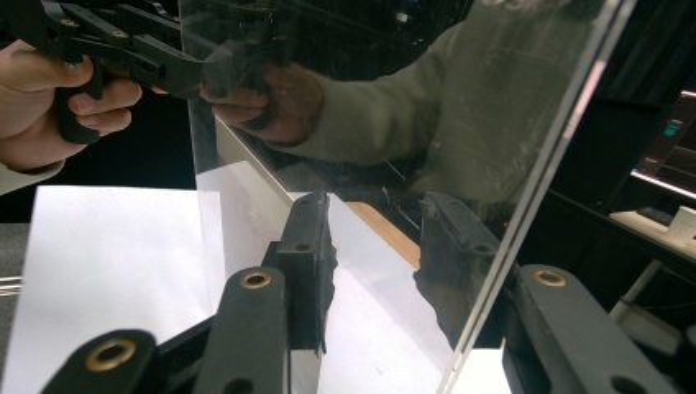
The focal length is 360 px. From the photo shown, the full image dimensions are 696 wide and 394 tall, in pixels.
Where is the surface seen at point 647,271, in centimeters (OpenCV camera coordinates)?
(115.8, 28.9, 136.5)

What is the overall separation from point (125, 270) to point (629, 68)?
7.678 feet

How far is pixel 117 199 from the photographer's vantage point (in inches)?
19.35

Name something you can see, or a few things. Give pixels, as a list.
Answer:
- pane (393, 123)

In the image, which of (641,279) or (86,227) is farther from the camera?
(641,279)

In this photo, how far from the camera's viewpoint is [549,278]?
0.241ft

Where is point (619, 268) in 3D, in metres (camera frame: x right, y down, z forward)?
(1.304, 0.344, 1.695)

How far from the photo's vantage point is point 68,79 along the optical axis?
0.694 ft

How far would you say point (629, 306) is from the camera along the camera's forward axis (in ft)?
4.667

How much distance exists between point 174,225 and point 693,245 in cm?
141.1

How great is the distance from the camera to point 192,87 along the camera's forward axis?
20.3 cm

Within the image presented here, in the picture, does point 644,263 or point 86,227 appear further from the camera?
point 644,263

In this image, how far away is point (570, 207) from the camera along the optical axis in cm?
105.9

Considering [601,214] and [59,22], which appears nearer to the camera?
[59,22]

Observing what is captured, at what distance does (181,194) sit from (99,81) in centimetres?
35.5

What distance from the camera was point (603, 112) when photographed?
5.337 feet

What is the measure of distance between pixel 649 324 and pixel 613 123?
838 millimetres

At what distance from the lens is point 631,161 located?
1.412 metres
